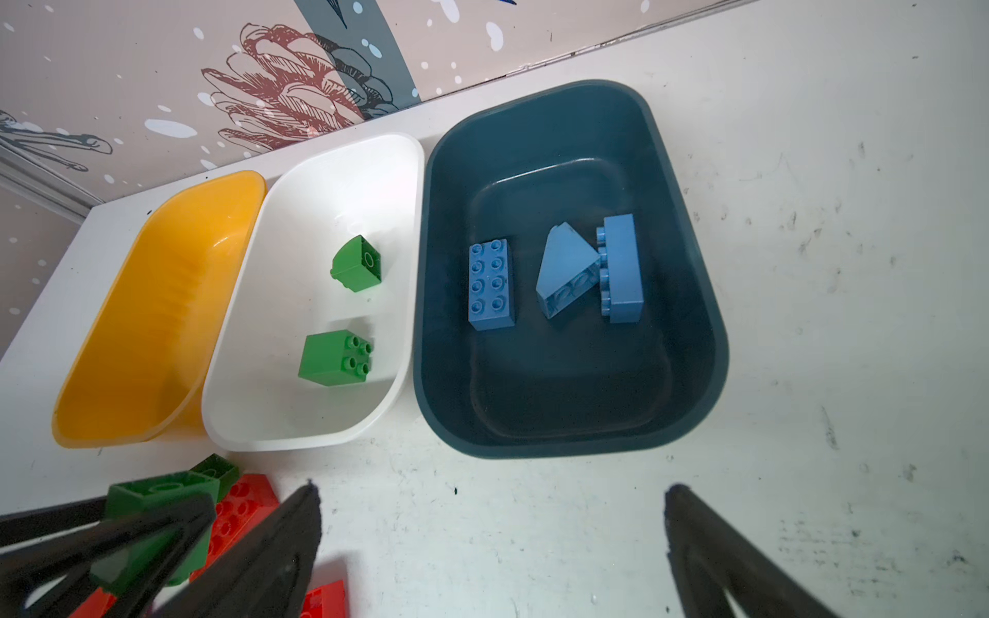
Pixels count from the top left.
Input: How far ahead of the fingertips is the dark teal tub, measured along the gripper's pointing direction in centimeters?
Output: 9.5
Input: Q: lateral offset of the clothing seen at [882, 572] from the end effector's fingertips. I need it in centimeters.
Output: Not in frame.
